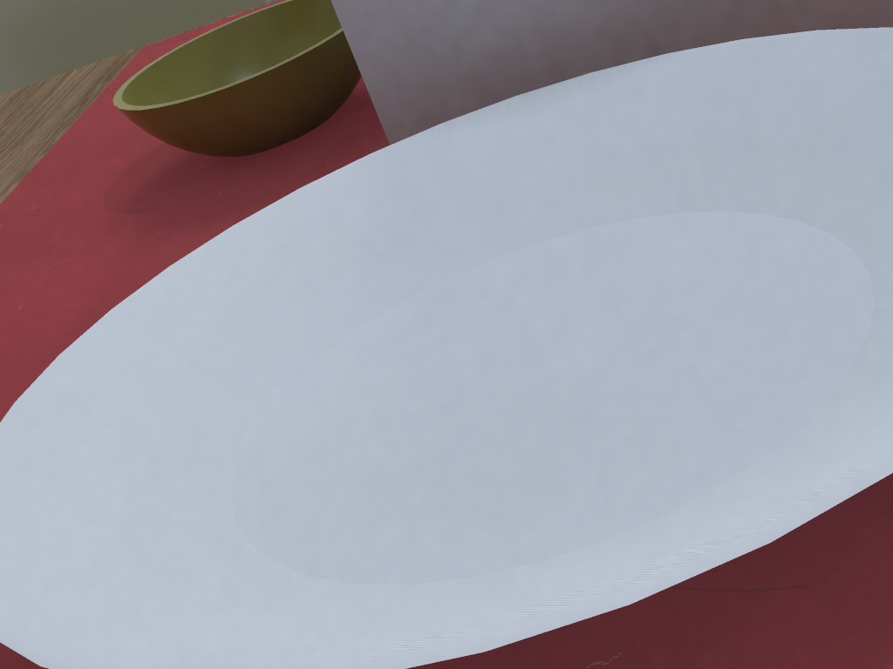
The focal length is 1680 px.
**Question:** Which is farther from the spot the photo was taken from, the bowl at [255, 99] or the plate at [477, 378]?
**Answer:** The bowl.

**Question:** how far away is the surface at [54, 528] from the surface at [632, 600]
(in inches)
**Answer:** Approximately 5.3 inches.

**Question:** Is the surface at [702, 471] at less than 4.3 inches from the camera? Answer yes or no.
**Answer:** No.

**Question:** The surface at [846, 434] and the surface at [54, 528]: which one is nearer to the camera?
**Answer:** The surface at [846, 434].

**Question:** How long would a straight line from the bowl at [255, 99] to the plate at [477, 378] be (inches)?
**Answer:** Approximately 8.0 inches.

